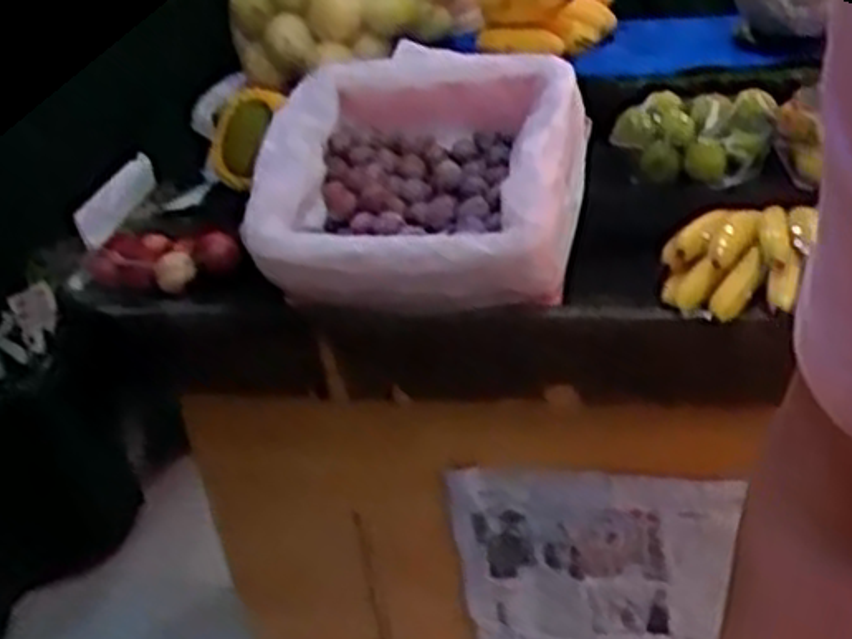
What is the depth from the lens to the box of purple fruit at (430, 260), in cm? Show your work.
Edges: (252, 177), (584, 177)
True span across the view ≈ 33.1 cm
Apparent span = 584 − 252 = 332 px
Focal length ≈ 1210 px
Distance = focal length × true span / apparent span = 1210 × 33.1 / 332 = 120.6 cm
